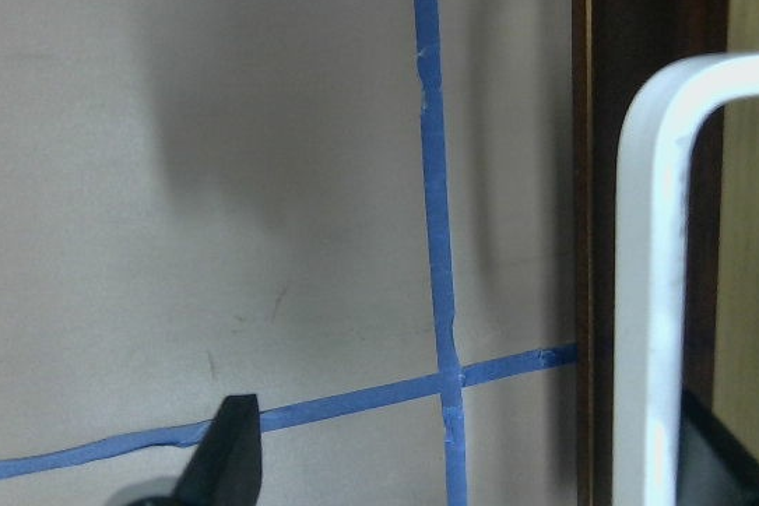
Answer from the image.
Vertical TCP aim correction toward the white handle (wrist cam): Up.
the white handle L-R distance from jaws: Right: 4.4 centimeters.
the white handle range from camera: 13.7 centimeters.
